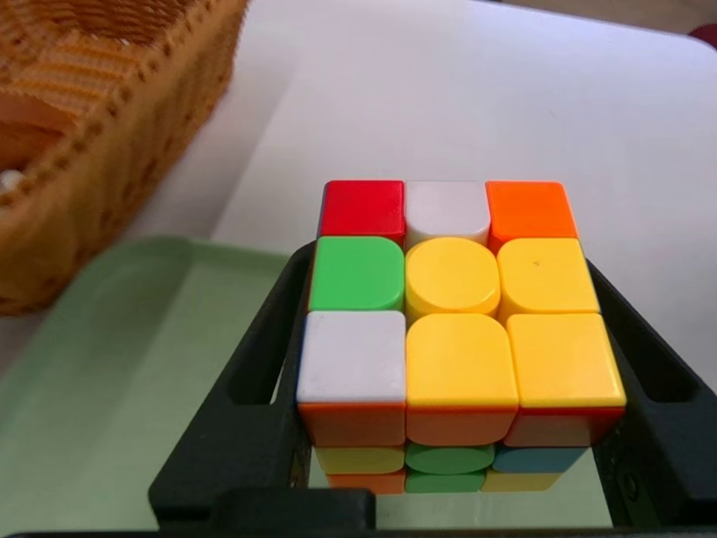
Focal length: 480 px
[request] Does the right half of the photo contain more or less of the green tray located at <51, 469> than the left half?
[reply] Less.
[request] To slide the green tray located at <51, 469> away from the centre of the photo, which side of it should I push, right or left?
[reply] Right.
